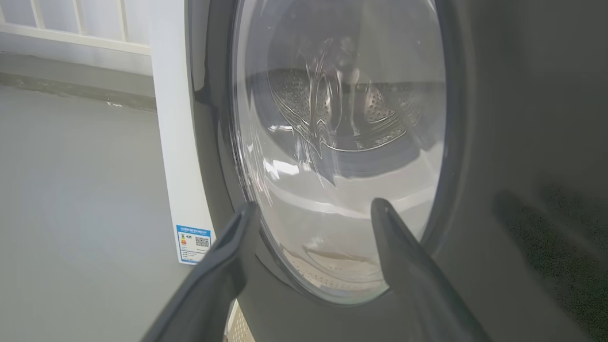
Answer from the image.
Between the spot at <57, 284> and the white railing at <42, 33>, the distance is 1087 millimeters.
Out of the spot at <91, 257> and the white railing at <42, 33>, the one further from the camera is the white railing at <42, 33>.
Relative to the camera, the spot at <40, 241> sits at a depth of 623 millimeters.
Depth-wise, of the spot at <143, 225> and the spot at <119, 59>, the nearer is the spot at <143, 225>.
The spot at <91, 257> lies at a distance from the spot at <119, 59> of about 980 millimeters.
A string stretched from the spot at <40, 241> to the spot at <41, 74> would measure 881 millimeters.
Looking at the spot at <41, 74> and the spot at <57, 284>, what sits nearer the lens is the spot at <57, 284>.
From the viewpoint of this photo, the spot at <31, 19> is 1075 millimeters away.
